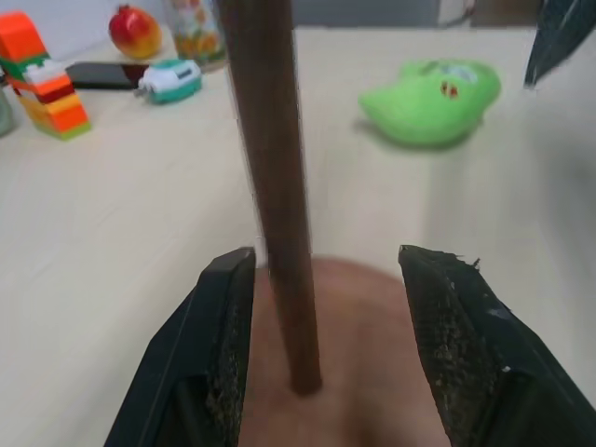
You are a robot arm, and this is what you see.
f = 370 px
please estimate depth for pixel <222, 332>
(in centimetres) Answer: 6.6cm.
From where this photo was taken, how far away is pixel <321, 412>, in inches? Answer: 5.3in.
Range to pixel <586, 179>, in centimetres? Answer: 24.0cm.
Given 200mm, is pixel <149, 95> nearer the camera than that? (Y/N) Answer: N.
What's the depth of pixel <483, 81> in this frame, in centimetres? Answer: 26.6cm.
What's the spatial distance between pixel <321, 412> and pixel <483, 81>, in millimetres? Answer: 252mm.
